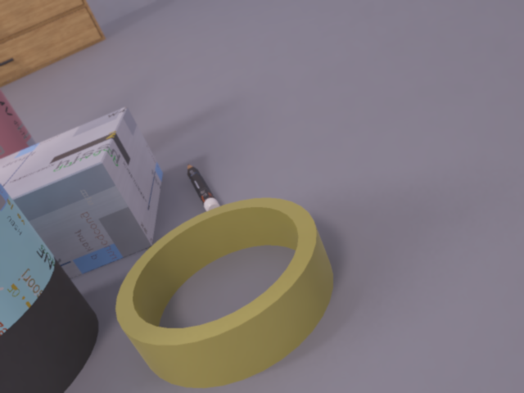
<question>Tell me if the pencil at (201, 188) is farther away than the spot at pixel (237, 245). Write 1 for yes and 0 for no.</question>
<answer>1</answer>
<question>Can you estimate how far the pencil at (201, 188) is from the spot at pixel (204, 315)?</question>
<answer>11.4 centimeters</answer>
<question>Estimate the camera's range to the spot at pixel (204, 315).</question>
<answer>21.4 centimeters</answer>
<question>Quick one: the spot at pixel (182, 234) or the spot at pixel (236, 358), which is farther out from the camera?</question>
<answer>the spot at pixel (182, 234)</answer>
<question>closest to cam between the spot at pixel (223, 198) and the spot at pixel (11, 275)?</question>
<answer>the spot at pixel (11, 275)</answer>
